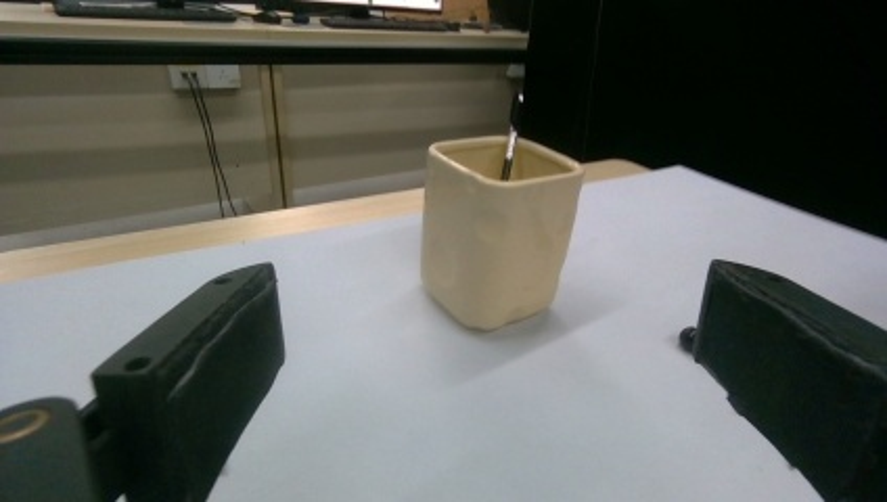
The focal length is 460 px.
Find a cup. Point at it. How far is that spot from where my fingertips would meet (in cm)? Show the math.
Where the fingertips would meet: at (483, 280), depth ≈ 11.4 cm
Cup: at (501, 231), depth ≈ 25.8 cm
Forward = object depth − fingertip depth = 25.8 − 11.4 = 14.4 cm
Right of the fingertips ≈ 2.2 cm
Down from the fingertips ≈ -1.9 cm
Straight-line distance = √(forward² + right² + down²) = √(14.4² + 2.2² + (-1.9)²) = 14.7 cm
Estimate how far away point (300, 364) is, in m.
0.267
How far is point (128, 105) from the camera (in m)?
1.144
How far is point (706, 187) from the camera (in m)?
0.594
